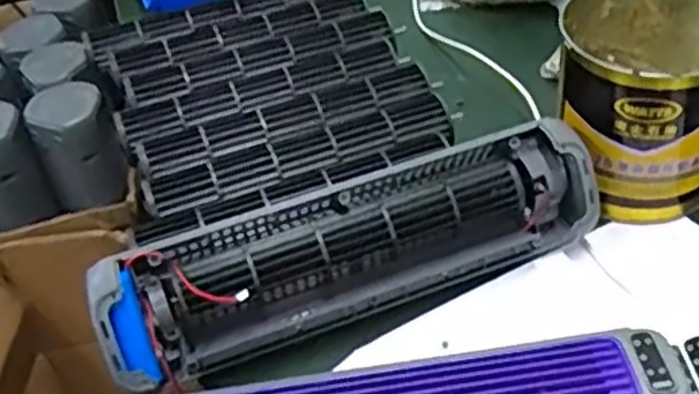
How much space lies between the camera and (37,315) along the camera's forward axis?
88.4 centimetres

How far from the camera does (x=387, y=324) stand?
1.626 feet

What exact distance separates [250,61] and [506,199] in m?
0.25

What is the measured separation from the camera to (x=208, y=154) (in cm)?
58.3

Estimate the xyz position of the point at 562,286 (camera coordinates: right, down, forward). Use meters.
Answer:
(0.141, 0.060, 0.531)

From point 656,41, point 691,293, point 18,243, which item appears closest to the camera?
point 691,293

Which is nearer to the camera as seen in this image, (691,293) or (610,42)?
(691,293)

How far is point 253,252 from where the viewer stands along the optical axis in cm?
48.9

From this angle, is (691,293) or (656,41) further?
(656,41)

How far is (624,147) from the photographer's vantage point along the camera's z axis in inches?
20.15

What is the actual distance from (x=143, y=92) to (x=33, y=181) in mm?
250

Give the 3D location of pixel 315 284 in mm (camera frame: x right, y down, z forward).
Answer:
(-21, 53, 497)

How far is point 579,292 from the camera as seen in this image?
0.53 m

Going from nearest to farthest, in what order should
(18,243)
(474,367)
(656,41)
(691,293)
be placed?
(474,367) < (691,293) < (656,41) < (18,243)

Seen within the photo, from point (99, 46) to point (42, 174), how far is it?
8.74 inches

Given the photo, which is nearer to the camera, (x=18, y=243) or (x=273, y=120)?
(x=273, y=120)

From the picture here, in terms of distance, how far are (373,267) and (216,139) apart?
16.3cm

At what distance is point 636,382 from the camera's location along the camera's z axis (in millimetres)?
424

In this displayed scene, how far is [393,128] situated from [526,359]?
0.21m

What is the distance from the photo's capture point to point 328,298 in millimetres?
506

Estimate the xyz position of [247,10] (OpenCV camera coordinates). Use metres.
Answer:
(-0.085, -0.157, 0.698)

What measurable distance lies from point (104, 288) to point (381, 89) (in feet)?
0.86

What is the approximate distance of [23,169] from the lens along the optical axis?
32.16 inches
